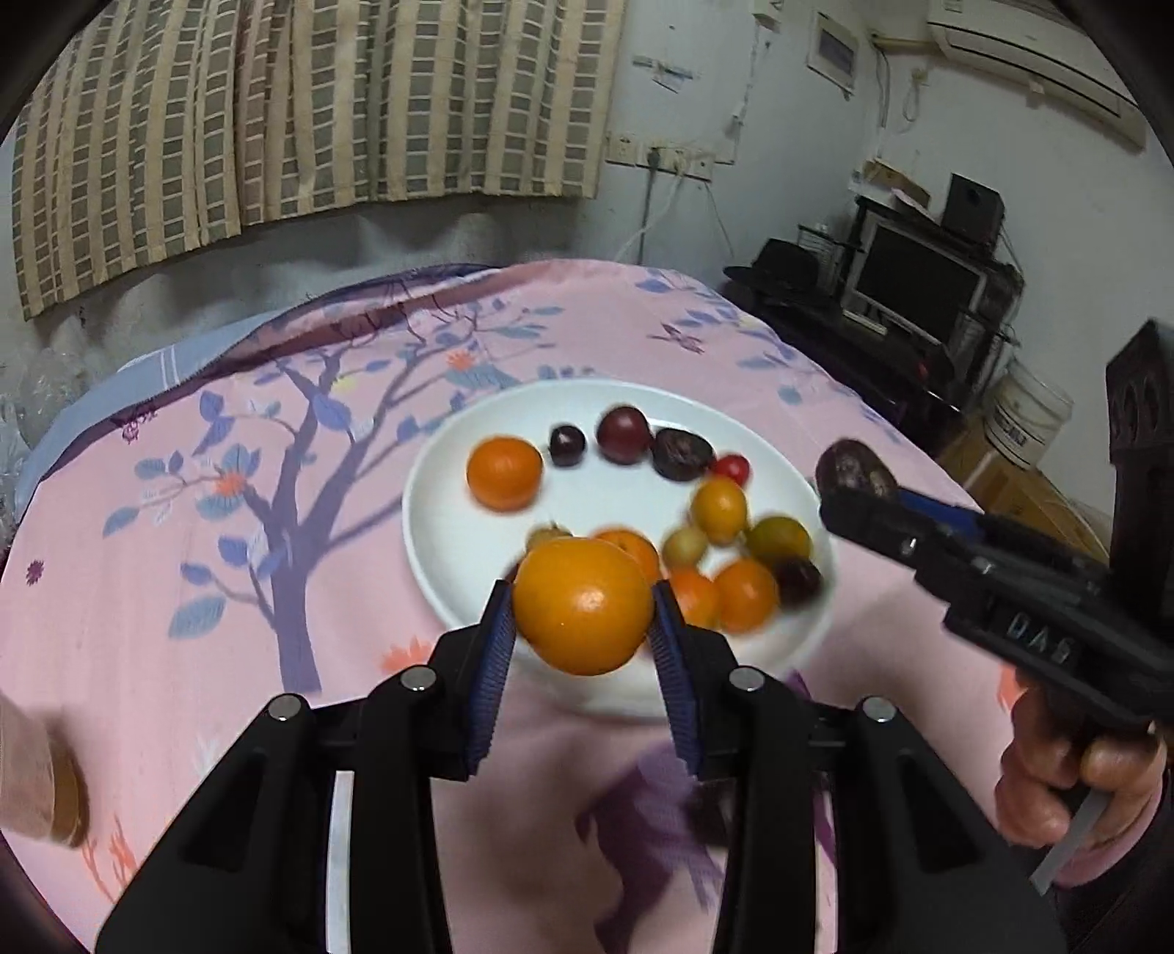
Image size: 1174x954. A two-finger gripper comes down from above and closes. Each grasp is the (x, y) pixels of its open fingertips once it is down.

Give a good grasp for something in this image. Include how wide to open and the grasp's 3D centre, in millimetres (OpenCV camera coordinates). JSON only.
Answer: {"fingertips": [[528, 440], [598, 481]], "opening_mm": 61, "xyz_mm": [-13, -16, 307]}

